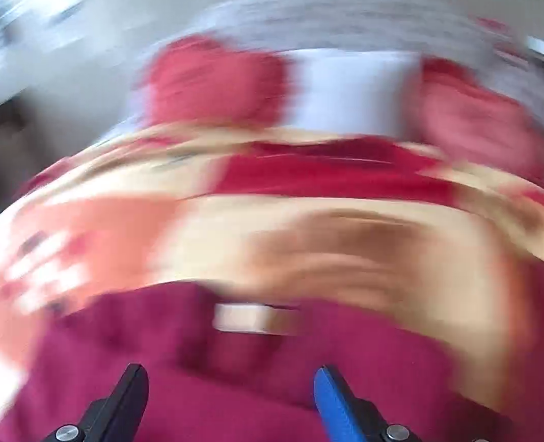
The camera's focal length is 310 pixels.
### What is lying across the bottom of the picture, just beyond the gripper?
It is a maroon piece of clothing with a pale label.

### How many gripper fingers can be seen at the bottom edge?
Two fingers.

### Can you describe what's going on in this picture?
This is a blurry view of a bed covered with a patterned blanket in cream, orange, brown and red, with red and white pillows at the far end. A maroon garment with a pale label lies in the foreground. The tips of a gripper show at the bottom edge.

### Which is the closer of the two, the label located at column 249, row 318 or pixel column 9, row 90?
The label located at column 249, row 318.

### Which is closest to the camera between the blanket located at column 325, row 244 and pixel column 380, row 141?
The blanket located at column 325, row 244.

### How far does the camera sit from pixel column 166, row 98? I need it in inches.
29.5in.

